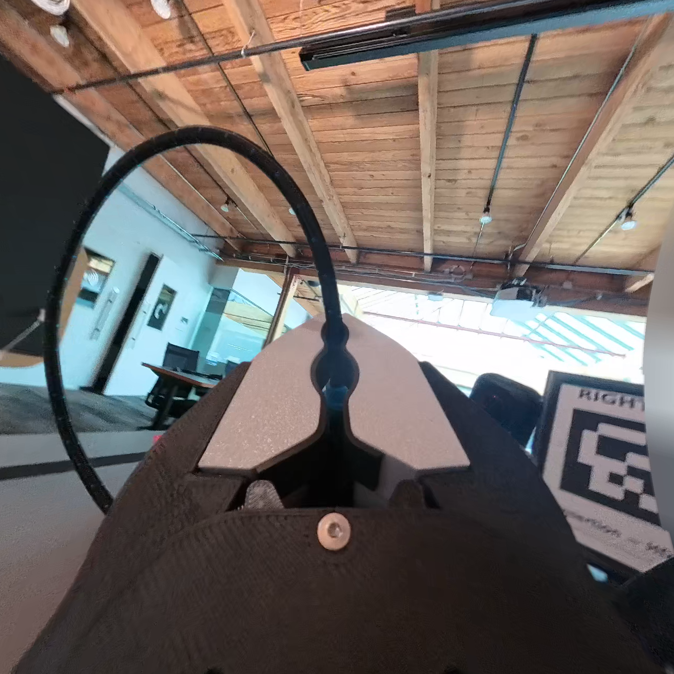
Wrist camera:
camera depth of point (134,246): 448 cm
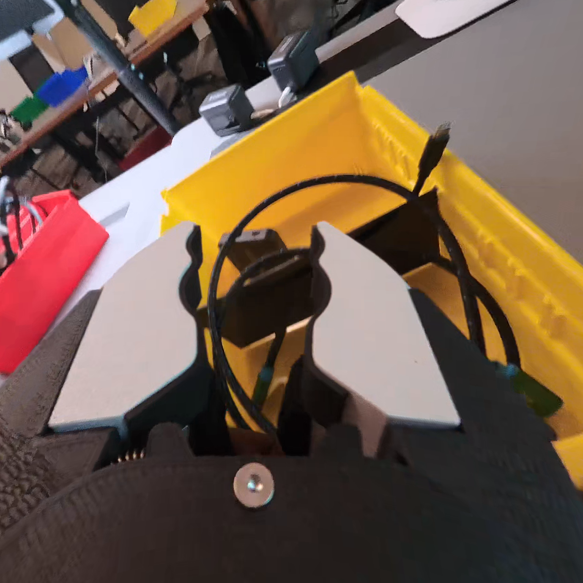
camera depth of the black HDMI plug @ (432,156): 19 cm
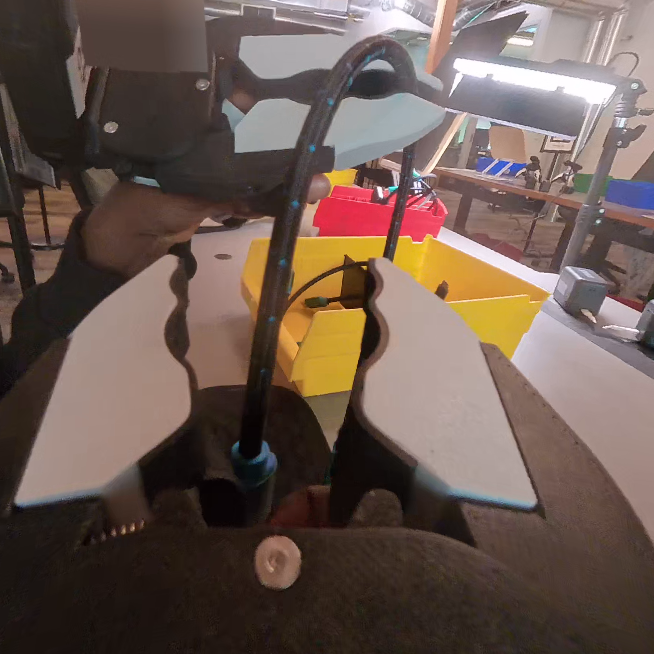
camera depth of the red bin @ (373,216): 91 cm
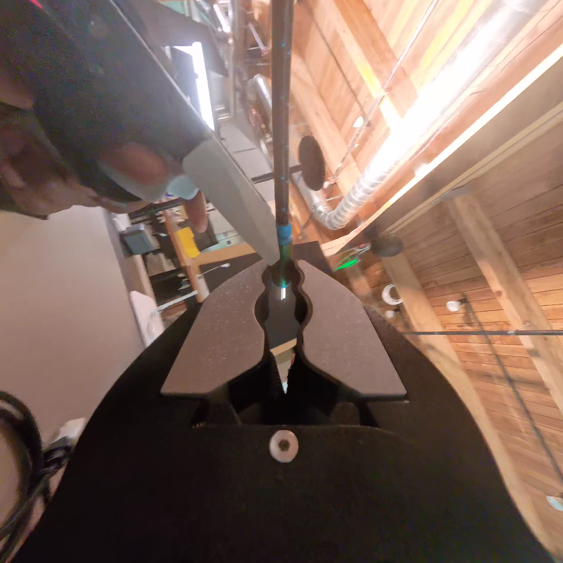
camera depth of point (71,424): 27 cm
